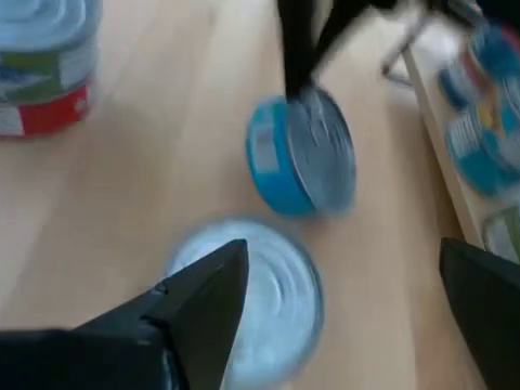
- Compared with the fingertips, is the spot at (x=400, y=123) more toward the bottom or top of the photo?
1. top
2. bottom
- 1.
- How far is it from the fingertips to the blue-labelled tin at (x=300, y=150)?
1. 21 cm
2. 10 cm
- 2.
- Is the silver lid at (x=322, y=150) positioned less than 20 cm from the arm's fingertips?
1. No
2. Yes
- 2.
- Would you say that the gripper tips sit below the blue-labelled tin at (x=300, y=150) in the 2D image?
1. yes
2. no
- 1.
